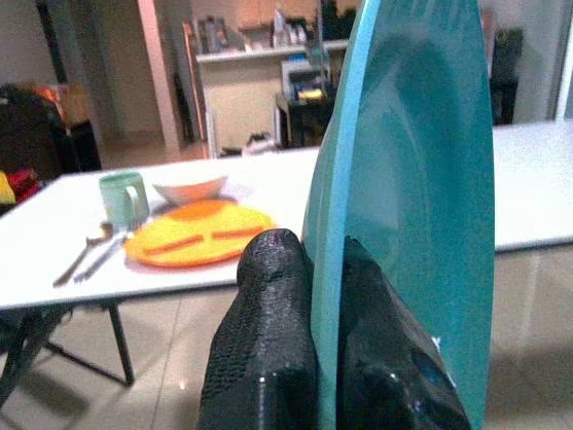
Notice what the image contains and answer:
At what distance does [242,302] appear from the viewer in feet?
0.224

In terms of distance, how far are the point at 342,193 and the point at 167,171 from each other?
0.819m

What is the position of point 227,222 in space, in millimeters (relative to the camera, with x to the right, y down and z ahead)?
(-98, 13, 695)

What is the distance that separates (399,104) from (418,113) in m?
0.011

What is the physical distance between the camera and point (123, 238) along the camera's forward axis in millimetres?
666

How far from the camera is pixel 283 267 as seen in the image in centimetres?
7.4

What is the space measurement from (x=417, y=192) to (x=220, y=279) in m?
0.381

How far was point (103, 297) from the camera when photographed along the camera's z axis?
503 mm

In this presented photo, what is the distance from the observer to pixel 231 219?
2.301 ft

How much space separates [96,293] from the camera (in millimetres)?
507

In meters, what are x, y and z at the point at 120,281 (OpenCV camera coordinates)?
(-0.214, 0.086, 0.534)

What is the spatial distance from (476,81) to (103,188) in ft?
2.176

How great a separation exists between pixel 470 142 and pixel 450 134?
0.045ft

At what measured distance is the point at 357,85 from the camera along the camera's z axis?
2.75 inches

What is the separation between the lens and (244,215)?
712mm

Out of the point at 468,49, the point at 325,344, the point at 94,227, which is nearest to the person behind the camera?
the point at 325,344

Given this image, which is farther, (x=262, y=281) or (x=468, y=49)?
(x=468, y=49)

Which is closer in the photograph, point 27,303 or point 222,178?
point 27,303

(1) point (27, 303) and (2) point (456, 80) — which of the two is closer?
(2) point (456, 80)

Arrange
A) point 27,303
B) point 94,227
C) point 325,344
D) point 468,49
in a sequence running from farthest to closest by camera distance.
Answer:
point 94,227 > point 27,303 > point 468,49 > point 325,344

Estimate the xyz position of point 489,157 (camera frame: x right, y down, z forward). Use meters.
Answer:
(0.091, -0.026, 0.192)

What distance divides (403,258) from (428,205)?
27 mm

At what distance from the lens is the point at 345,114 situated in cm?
6.9
